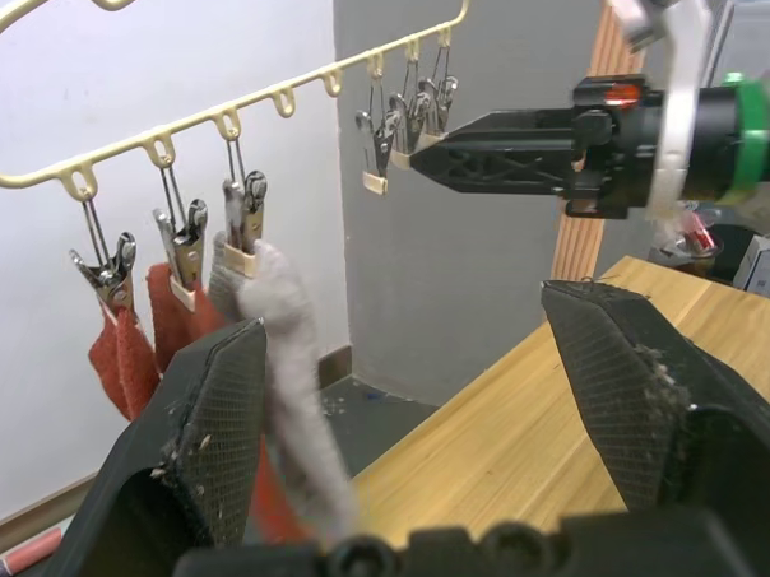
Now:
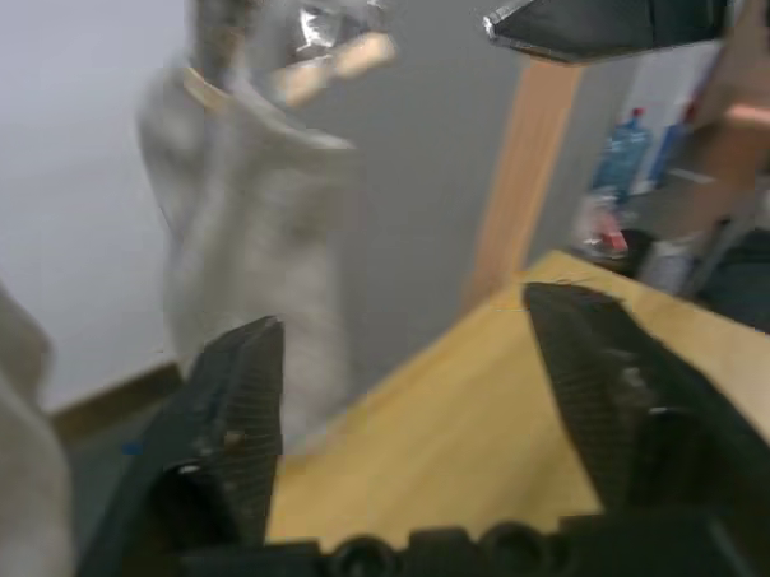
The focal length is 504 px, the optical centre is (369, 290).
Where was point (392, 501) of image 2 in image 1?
[496, 456]
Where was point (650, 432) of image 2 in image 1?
on the gripper
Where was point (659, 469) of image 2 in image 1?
on the gripper
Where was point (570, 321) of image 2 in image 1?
on the gripper
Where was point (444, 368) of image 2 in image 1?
[531, 360]
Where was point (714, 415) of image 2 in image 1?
on the gripper
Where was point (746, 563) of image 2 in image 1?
on the gripper
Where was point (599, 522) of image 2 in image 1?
on the gripper
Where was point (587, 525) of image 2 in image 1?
on the gripper
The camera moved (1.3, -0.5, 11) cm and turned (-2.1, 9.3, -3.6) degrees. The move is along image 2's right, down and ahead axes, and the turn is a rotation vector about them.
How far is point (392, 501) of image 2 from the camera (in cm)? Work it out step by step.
Match in image 1: (496, 456)
Lens distortion: small
Corrected for the turn = (496, 456) rotated by (2.1, -9.3, 3.6) degrees = (401, 437)
Shift in y = 437 - 501 = -64 px
Pixels from centre = 437 - 290 = 147 px
Depth = (focal length × move down - pixels from centre × move ahead) / shift = (504 × (-0.5) - 147 × 11) / (-64) = (-252 - 1617) / (-64) = -1869 / (-64) = 29.2 cm
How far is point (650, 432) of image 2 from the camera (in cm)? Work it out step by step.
Match in image 1: it moves with the camera, so can't triangulate
Depth ≈ 6.7 cm
